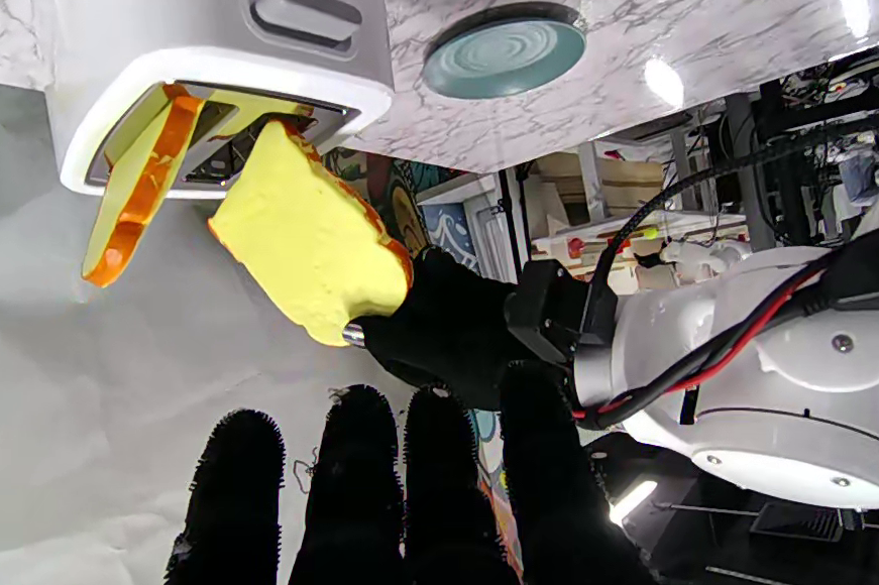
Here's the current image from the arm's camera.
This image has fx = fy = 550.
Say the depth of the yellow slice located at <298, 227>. 0.335 meters
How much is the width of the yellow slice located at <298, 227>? 0.120 meters
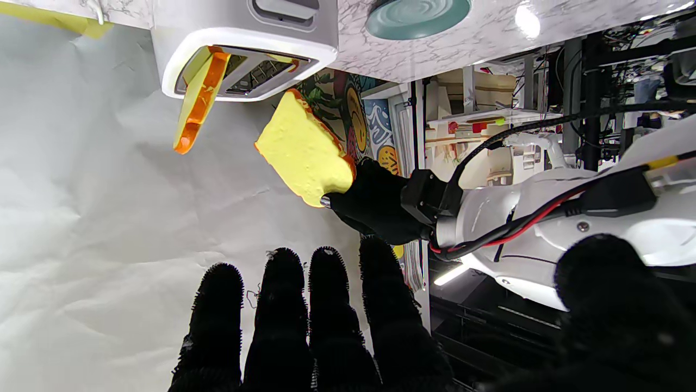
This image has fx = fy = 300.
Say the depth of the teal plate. 0.562 meters
